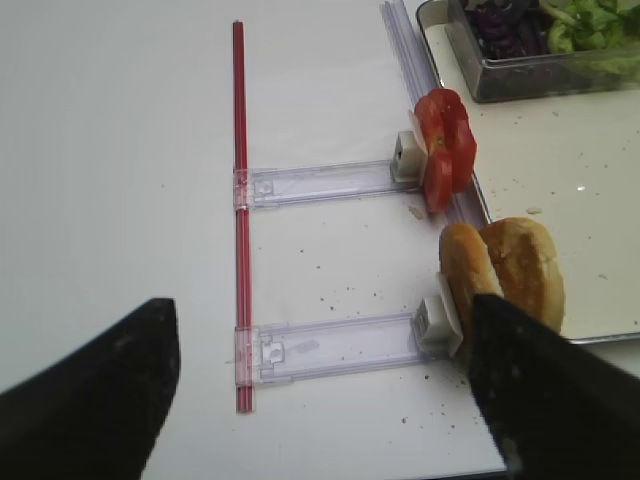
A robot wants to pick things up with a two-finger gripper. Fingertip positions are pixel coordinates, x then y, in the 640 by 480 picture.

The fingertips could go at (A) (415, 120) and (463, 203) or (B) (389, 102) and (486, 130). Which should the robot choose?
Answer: B

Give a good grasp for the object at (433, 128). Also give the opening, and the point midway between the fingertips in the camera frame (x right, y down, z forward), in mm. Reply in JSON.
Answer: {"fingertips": [[399, 114], [474, 189]], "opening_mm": 90, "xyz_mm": [87, -51, 375]}

